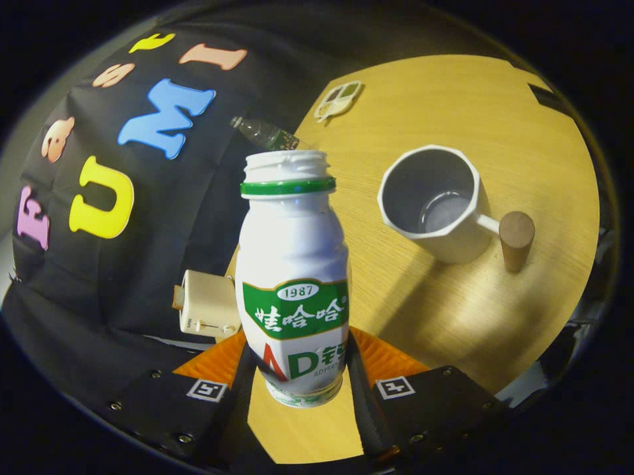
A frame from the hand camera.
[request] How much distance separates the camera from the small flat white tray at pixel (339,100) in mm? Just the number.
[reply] 476
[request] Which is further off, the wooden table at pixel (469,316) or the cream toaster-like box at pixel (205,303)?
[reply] cream toaster-like box
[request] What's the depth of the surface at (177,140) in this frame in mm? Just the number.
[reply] 552
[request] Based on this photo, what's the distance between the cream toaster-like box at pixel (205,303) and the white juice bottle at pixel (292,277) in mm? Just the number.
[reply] 447
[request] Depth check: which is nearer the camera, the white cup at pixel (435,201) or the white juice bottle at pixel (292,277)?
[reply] white juice bottle
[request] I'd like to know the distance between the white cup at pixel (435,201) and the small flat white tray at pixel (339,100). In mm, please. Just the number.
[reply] 492
